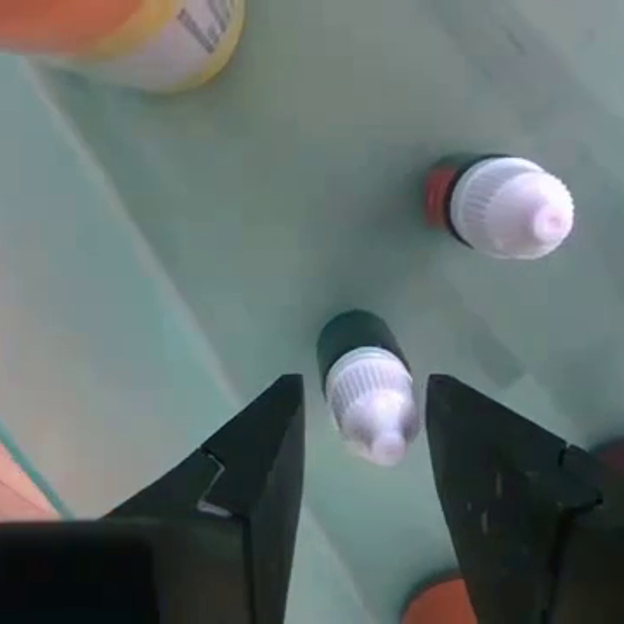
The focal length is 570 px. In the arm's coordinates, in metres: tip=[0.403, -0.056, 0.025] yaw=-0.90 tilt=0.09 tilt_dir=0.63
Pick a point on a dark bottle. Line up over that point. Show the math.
Dark bottle: pixel (366, 385)
Going straight down, the gripper lands at: (378, 406)
Offset right in the image ≈ -0.004 m
Offset up in the image ≈ 0.007 m
Image right, in the arm's axes = (cos(yaw), sin(yaw)) = (cos(-0.90), sin(-0.90)) = (0.622, -0.783)
Image up, in the arm's axes = (-sin(yaw), cos(yaw)) = (0.783, 0.622)
Move = offset right · image right + offset up · image up = -0.004 · (0.622, -0.783) + 0.007 · (0.783, 0.622) = (0.003, 0.007) m
Target = tip + move = (0.403, -0.056) + (0.003, 0.007) = (0.406, -0.049) m
Length of the move = √(0.003² + 0.007²) = 0.008 m
Lined up to begin with (within 0.02 m)? 0.008 < 0.02, so yes
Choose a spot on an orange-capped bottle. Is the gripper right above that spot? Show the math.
Orange-capped bottle: pixel (118, 35)
Going straight down, the gripper lands at: (378, 406)
Offset right in the image ≈ -0.035 m
Offset up in the image ≈ 0.059 m
Image right, in the arm's axes = (cos(yaw), sin(yaw)) = (cos(-0.90), sin(-0.90)) = (0.622, -0.783)
Image up, in the arm's axes = (-sin(yaw), cos(yaw)) = (0.783, 0.622)
Move = offset right · image right + offset up · image up = -0.035 · (0.622, -0.783) + 0.059 · (0.783, 0.622) = (0.024, 0.064) m
Target = tip + move = (0.403, -0.056) + (0.024, 0.064) = (0.427, 0.008) m
Length of the move = √(0.024² + 0.064²) = 0.068 m
Lined up (within 0.02 m)? 0.068 ≥ 0.02, so no
